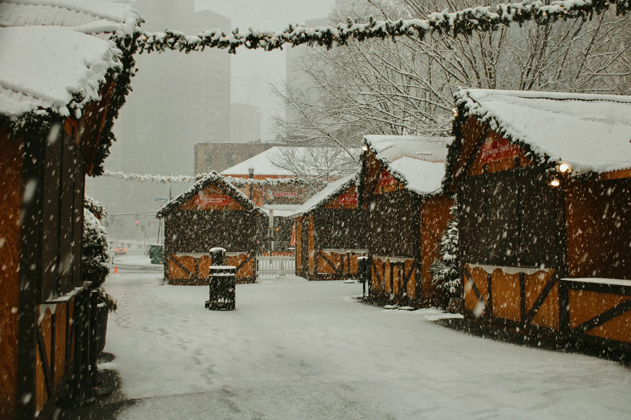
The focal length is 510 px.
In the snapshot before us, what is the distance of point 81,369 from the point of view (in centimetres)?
599

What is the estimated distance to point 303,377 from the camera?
6.62 m

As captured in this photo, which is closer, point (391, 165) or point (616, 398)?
point (616, 398)

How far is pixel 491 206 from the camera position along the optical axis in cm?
1007

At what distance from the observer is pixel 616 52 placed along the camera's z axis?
15812 mm

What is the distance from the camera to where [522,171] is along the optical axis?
923cm

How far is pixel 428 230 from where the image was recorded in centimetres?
1316

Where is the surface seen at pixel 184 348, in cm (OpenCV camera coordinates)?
(-217, 230, 849)

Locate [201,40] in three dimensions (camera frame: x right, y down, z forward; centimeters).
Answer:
(-142, -211, 637)

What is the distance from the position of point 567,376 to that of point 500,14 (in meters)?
4.63

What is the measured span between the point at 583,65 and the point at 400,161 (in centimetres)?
726

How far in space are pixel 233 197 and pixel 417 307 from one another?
10386 mm

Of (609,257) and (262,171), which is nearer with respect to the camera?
(609,257)

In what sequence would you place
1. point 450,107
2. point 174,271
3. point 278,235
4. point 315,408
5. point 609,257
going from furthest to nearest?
point 278,235
point 174,271
point 450,107
point 609,257
point 315,408

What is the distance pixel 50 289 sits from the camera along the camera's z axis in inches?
185

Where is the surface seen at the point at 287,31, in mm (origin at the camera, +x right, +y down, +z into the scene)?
(-348, -2227, 6371)

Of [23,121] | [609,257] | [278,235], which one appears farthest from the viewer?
[278,235]

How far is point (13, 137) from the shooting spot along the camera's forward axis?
4.01 m

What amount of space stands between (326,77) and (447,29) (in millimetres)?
15165

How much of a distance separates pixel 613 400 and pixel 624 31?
51.6 ft

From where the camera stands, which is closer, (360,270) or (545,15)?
(545,15)

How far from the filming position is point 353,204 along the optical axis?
22.3m

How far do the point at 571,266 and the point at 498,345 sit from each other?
1761 mm
